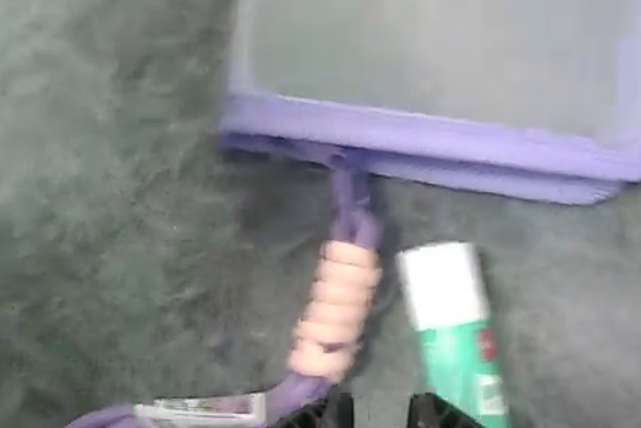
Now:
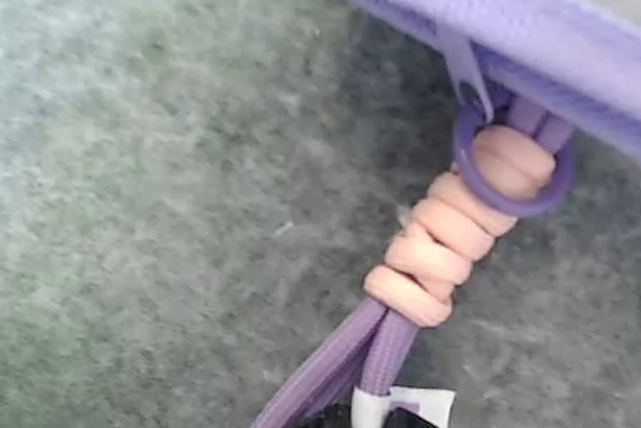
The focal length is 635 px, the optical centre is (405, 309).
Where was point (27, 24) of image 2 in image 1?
[7, 19]
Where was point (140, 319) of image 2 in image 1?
[76, 202]
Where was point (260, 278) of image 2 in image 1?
[161, 162]
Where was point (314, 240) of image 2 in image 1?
[196, 131]
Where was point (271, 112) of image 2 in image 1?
[162, 52]
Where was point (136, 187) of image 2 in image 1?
[74, 109]
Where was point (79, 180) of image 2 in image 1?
[36, 109]
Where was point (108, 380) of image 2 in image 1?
[52, 251]
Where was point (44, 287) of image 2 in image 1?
[8, 186]
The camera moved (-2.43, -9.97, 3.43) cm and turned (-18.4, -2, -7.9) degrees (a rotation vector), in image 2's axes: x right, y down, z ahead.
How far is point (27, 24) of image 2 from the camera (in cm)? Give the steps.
In image 1: (7, 19)
Lens distortion: small
With the camera's turn undone = (7, 19) rotated by (18.4, 2, 7.9) degrees = (10, -340)
Parallax in y = -340 - 24 = -364 px
Pixels from centre = -340 - 309 = -649 px
Depth = (focal length * move down - pixels from centre * move ahead) / parallax = (635 * (-9.97) - (-649) * 3.43) / (-364) = (-6330.95 - (-2226.07)) / (-364) = -4104.88 / (-364) = 11.3 cm
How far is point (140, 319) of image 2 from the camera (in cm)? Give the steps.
In image 1: (76, 202)
Lens distortion: small
With the camera's turn undone = (76, 202) rotated by (18.4, 2, 7.9) degrees = (99, -74)
Parallax in y = -74 - 319 = -393 px
Pixels from centre = -74 - 309 = -383 px
Depth = (focal length * move down - pixels from centre * move ahead) / parallax = (635 * (-9.97) - (-383) * 3.43) / (-393) = (-6330.95 - (-1313.69)) / (-393) = -5017.26 / (-393) = 12.8 cm
